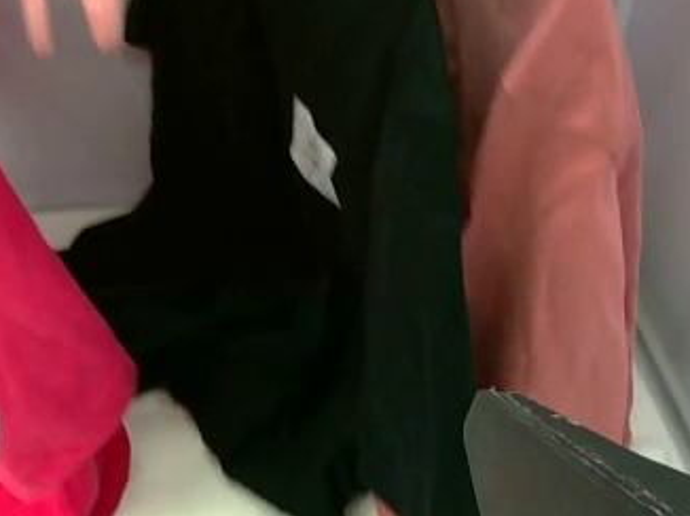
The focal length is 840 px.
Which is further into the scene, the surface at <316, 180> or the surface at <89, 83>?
The surface at <89, 83>.

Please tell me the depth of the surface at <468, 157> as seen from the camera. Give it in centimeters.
~32.6 cm.

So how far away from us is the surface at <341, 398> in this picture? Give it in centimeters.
~54.0 cm.

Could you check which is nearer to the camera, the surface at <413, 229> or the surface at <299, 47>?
The surface at <413, 229>.

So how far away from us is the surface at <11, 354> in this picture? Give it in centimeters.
~34.8 cm.

